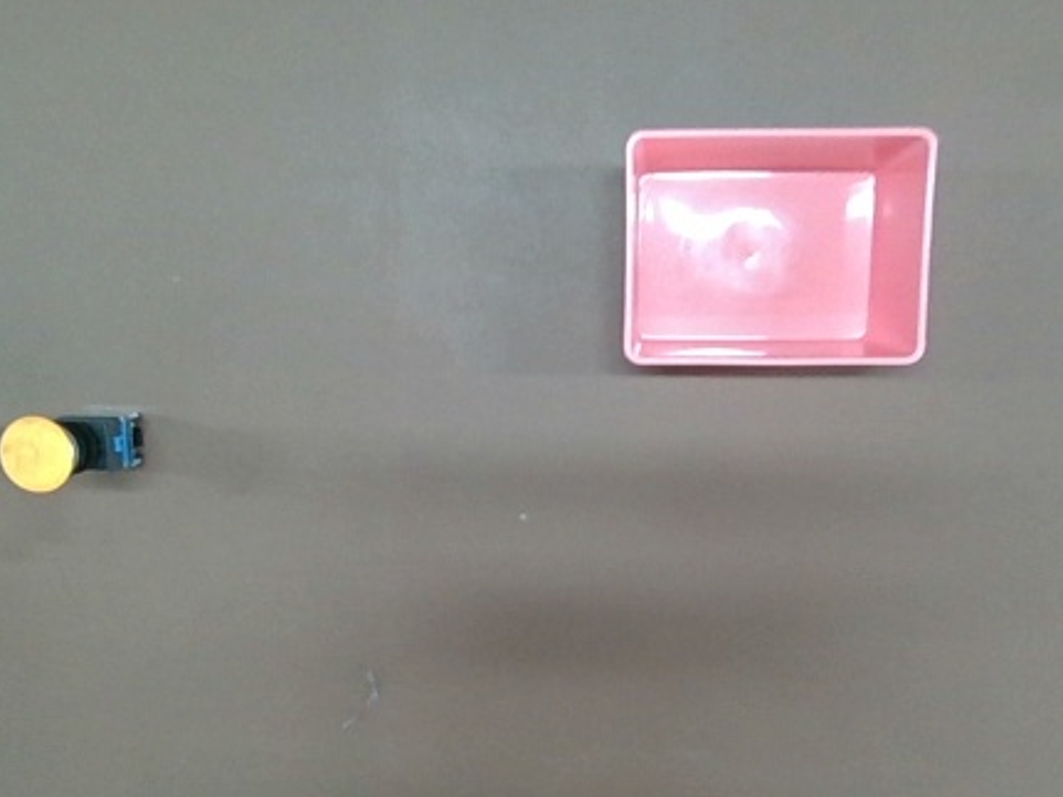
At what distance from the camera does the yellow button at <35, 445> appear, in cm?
About 47.8 cm from the camera.

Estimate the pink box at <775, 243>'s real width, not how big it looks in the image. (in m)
0.153 m wide.

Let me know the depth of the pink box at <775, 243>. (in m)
Maybe 0.517 m.

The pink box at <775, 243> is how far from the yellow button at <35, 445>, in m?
About 0.399 m, straight-line.

